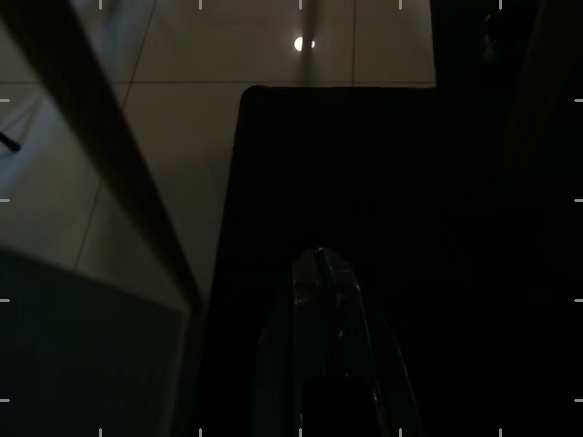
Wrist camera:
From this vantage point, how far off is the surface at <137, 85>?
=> 39.5 inches.
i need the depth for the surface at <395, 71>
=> 36.5 inches.
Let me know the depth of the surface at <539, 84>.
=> 18.4 inches.
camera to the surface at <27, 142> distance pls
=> 38.9 inches.
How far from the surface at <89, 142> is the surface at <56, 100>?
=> 1.8 inches.
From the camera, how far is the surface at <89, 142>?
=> 13.3 inches.
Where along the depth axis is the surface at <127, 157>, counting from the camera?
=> 14.6 inches.
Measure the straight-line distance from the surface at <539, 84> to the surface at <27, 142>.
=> 45.4 inches.
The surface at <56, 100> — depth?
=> 11.9 inches.
